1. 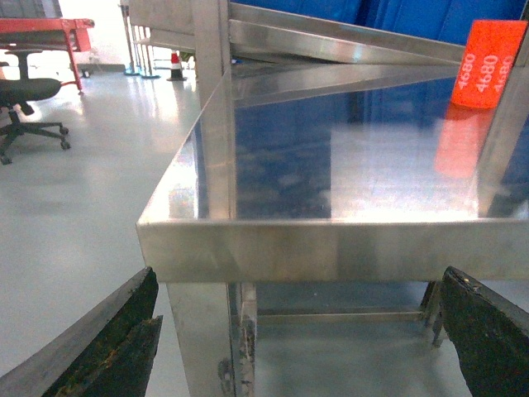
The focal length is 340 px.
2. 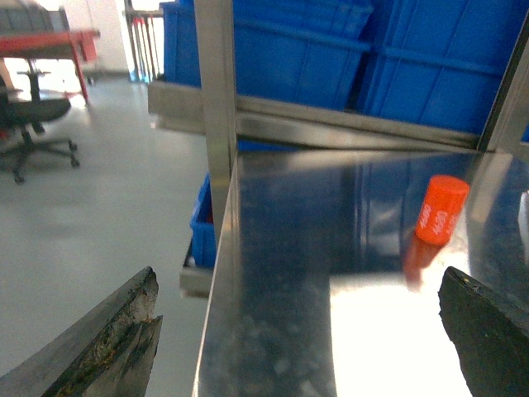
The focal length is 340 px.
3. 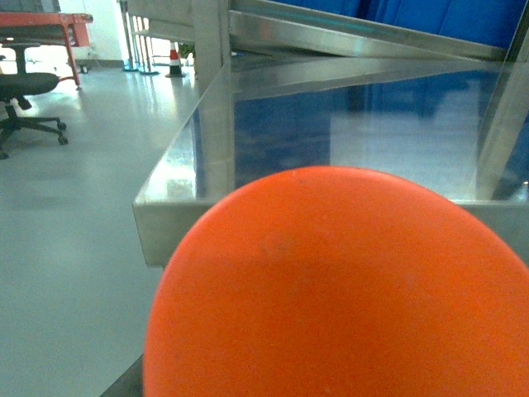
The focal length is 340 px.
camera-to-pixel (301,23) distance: 0.663 m
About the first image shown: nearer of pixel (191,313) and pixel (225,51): pixel (191,313)
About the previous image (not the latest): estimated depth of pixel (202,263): 1.031 m
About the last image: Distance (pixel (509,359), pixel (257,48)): 0.701 m
